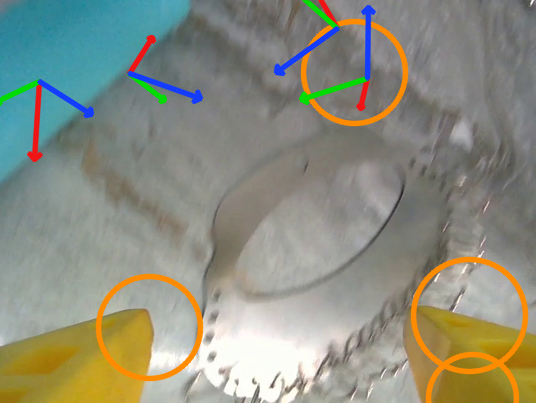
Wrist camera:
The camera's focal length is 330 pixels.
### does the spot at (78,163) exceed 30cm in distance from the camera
no

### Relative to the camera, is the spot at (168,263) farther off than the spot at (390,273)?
no

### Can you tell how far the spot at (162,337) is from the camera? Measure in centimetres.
14.3cm

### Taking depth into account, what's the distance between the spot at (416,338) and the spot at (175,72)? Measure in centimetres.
13.3cm

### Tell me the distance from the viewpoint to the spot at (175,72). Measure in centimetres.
14.1cm

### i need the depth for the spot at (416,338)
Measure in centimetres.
8.5cm

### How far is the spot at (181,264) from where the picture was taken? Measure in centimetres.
14.5cm

